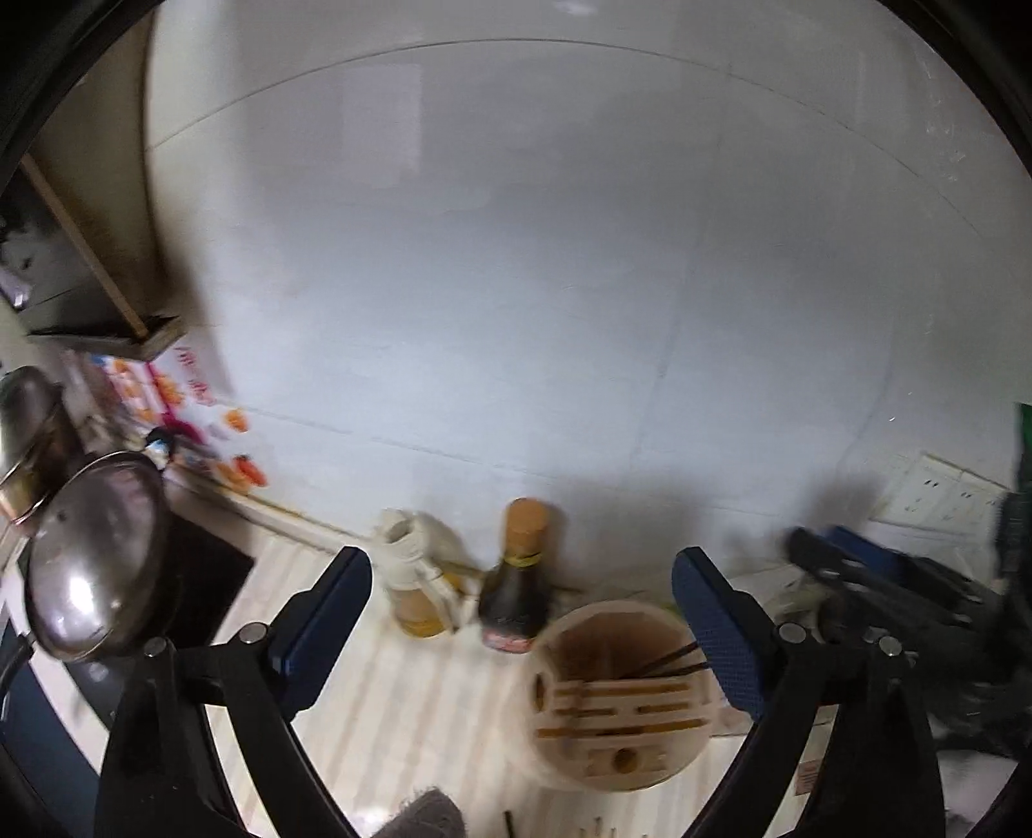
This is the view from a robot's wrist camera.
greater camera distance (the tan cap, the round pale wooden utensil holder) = the tan cap
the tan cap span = 43 millimeters
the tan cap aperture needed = 28 millimeters
